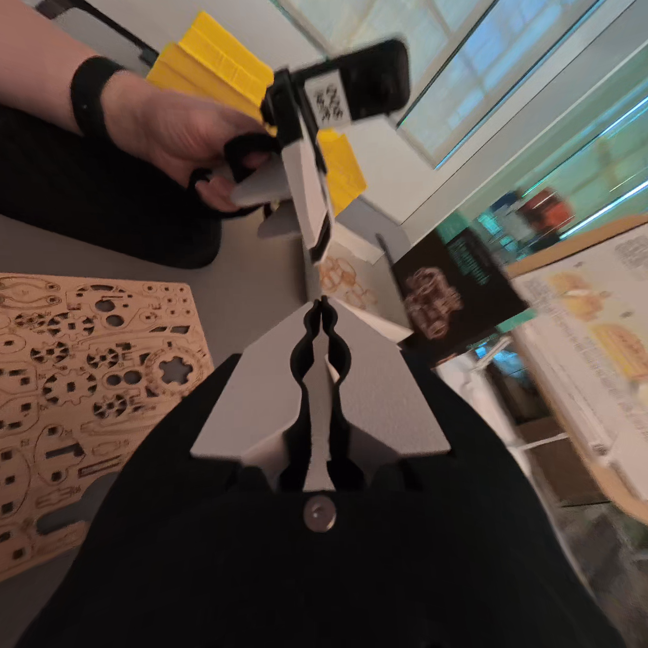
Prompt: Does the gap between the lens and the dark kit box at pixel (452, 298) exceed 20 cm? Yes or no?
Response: yes

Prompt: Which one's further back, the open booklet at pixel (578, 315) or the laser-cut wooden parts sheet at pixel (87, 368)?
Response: The open booklet, I'd say.

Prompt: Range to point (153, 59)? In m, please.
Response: Depth: 0.430 m.

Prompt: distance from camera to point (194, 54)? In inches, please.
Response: Somewhere near 16.4 in.

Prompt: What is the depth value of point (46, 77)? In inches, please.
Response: 8.1 in from the camera.

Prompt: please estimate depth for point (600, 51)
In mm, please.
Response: Looks like 2274 mm.

